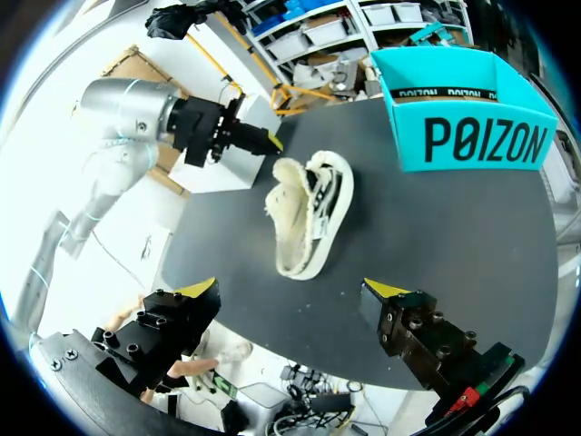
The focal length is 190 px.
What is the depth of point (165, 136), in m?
0.24
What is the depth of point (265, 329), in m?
0.33
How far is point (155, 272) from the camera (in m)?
0.95
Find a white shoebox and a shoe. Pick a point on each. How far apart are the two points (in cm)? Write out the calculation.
White shoebox: pixel (234, 173), depth ≈ 48.8 cm
Shoe: pixel (313, 203), depth ≈ 29.0 cm
Difference across the image ≈ 20.7 cm
Depth difference = 48.8 - 29.0 = 19.8 cm
Total distance = sqrt(difference across the image^2 + depth difference^2) = sqrt(20.7^2 + 19.8^2) = 28.6 cm
